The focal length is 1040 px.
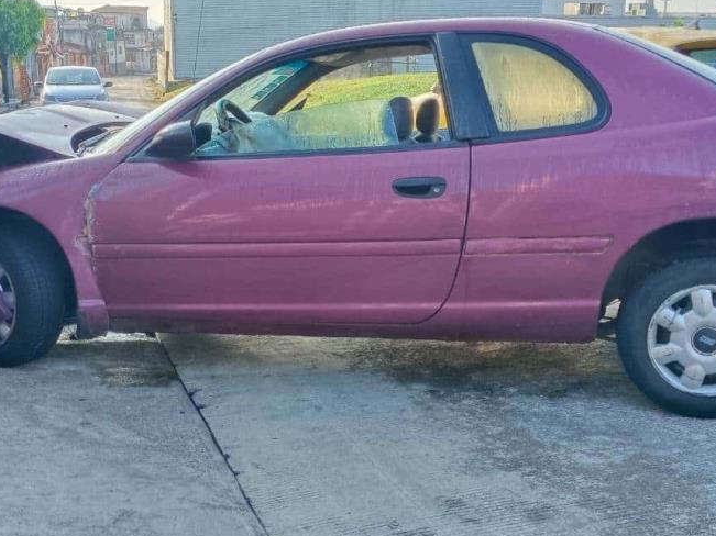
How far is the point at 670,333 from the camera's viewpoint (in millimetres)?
4261

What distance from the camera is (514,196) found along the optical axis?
4209 millimetres

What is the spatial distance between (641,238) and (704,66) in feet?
3.13

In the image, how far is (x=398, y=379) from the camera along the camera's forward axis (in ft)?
16.0

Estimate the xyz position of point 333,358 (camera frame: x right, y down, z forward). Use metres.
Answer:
(-0.12, 0.45, 5.20)

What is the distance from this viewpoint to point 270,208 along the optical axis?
436 centimetres

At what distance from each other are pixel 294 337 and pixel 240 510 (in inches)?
83.5

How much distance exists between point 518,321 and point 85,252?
6.28 ft

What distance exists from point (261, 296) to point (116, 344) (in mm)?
1302

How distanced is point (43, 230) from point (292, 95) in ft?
4.42

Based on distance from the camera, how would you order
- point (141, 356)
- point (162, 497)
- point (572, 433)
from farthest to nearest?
point (141, 356) → point (572, 433) → point (162, 497)

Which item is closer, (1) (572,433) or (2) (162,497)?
(2) (162,497)

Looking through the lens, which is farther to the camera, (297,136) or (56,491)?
(297,136)

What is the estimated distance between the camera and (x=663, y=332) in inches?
169

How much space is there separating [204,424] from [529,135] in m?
1.79

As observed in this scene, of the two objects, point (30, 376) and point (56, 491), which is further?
point (30, 376)

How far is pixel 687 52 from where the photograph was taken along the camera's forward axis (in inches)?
321

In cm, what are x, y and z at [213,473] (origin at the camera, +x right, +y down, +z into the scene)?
(-53, 75, 379)

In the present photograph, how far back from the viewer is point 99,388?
184 inches

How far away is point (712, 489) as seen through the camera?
3.69 metres

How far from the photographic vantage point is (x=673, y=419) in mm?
4348

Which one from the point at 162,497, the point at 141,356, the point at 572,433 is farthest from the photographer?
the point at 141,356

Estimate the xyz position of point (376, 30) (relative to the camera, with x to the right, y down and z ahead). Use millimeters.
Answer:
(83, -1060, 4606)
